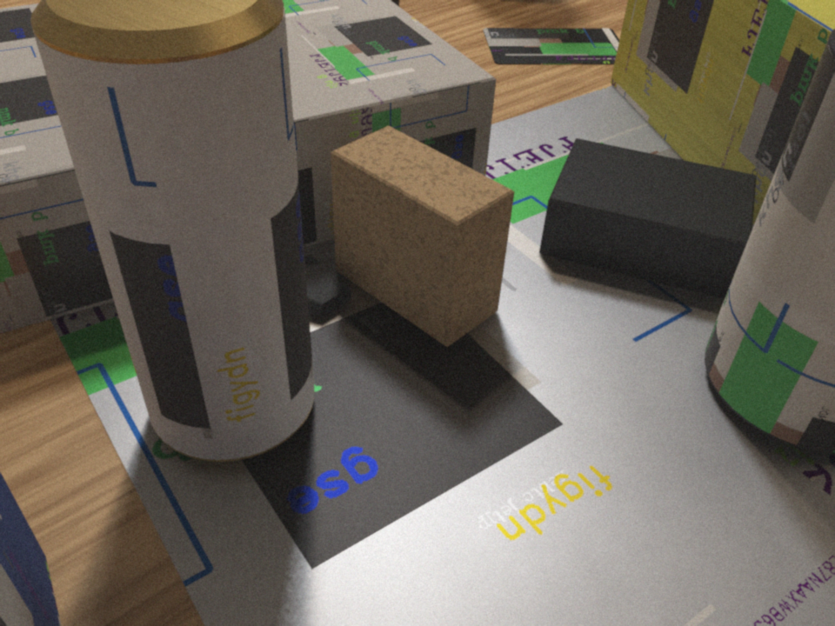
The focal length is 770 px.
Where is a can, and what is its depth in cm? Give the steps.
Pixel: (192, 206)
Endpoints: (93, 233), (300, 217)
Span in the image = √((300 − 93)² + (233 − 217)²) = 208 px
Physical span ≈ 5.0 cm
Distance from the camera = focal length × physical span ÷ span in the image = 770 × 5.0 ÷ 208 = 18.5 cm
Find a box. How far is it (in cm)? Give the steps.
Pixel: (420, 231)
Endpoints: (332, 192), (501, 279)
Span in the image = √((501 − 332)² + (279 − 192)²) = 190 px
Physical span ≈ 6.9 cm
Distance from the camera = focal length × physical span ÷ span in the image = 770 × 6.9 ÷ 190 = 28.0 cm
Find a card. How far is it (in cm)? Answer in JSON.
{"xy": [551, 46], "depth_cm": 48.2}
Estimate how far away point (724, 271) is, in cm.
29.6
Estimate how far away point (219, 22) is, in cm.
15.4
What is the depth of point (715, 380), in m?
0.261
